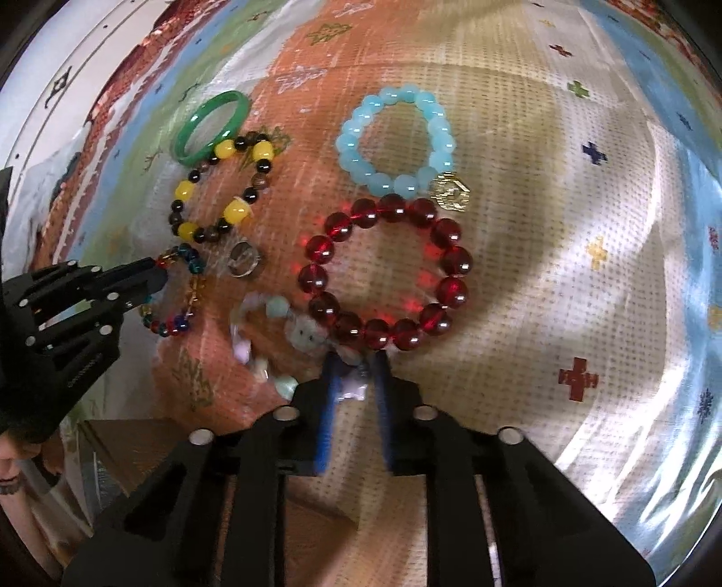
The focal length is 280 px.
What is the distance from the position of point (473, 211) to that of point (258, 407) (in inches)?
5.34

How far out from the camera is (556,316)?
9.4cm

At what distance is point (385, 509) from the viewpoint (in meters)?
0.099

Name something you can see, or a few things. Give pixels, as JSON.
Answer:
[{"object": "pale pastel bracelet", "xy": [270, 316]}, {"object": "pinkish metal box", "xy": [135, 456]}, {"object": "red bead bracelet", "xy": [387, 275]}]

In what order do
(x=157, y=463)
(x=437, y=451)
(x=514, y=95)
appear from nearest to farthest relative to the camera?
1. (x=437, y=451)
2. (x=157, y=463)
3. (x=514, y=95)

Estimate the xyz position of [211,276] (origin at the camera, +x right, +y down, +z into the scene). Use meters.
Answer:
(-0.084, -0.011, 0.141)

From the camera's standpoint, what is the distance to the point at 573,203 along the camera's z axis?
0.315ft

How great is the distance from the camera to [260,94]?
6.21 inches

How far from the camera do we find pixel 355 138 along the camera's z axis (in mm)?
128

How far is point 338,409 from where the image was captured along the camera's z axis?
4.45 inches

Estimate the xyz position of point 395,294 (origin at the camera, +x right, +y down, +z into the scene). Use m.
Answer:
(0.015, -0.001, 0.115)

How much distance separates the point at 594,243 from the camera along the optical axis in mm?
91

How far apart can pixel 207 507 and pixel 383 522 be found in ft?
0.290

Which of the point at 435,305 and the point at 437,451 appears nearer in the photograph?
the point at 437,451

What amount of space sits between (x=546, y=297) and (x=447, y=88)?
12.4cm

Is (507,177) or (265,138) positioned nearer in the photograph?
(507,177)

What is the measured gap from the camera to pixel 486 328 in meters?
0.103

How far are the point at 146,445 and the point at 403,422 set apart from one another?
130mm
